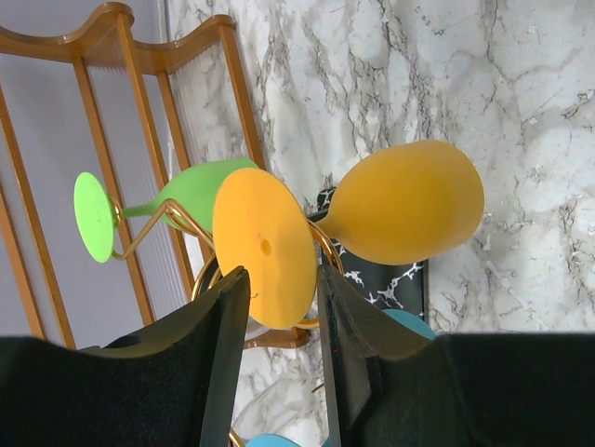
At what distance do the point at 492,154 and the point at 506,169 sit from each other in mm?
21

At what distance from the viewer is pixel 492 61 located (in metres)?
0.357

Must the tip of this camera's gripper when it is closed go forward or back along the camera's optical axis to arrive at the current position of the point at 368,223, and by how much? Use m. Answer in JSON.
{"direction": "forward", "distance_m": 0.041}

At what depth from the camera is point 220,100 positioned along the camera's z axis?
22.86 inches

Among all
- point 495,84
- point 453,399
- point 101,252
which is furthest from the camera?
point 495,84

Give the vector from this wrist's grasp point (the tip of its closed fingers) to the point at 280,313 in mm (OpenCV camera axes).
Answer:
(-2, 20, 17)

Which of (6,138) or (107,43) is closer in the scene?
(6,138)

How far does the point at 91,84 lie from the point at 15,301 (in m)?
0.336

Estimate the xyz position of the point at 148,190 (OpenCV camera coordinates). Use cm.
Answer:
(-23.7, -5.9, 56.5)

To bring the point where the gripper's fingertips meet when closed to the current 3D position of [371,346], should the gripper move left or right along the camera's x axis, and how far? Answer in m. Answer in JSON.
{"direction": "right", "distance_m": 0.020}

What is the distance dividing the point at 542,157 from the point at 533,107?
0.160 ft

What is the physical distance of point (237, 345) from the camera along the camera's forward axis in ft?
0.384

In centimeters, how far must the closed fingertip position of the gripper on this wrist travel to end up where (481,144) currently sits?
31.8

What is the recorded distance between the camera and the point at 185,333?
0.078 metres

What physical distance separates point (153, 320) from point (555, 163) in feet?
1.769

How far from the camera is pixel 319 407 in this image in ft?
1.930

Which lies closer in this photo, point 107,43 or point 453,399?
point 453,399

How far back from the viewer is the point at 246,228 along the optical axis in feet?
0.558

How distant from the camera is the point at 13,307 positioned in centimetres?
53.0

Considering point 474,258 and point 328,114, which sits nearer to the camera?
point 474,258

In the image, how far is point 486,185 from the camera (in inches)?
15.04

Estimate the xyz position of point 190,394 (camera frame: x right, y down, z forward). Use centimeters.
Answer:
(-2.1, 3.1, 6.9)

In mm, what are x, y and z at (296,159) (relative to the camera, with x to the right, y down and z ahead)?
(-7, -97, 518)

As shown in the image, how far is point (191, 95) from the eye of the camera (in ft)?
2.025

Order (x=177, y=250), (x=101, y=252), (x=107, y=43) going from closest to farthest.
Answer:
(x=101, y=252) → (x=177, y=250) → (x=107, y=43)

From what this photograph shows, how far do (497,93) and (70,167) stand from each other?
21.89 inches

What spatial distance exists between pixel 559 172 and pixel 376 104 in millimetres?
204
